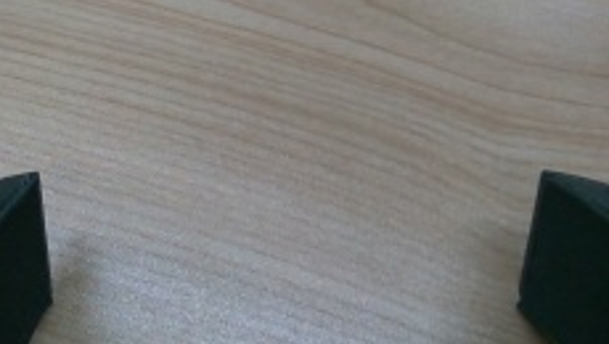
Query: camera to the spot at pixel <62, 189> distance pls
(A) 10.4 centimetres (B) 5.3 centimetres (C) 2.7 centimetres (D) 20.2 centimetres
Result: (A)
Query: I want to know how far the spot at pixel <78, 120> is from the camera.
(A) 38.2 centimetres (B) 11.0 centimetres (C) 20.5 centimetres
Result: (B)
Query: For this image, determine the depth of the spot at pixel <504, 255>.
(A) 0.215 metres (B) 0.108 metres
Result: (B)
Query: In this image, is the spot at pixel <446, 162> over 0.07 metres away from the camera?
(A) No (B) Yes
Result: (B)
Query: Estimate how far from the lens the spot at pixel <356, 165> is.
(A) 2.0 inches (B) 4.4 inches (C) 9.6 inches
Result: (B)
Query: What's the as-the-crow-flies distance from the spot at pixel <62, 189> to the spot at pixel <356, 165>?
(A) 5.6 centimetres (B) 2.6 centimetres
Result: (A)
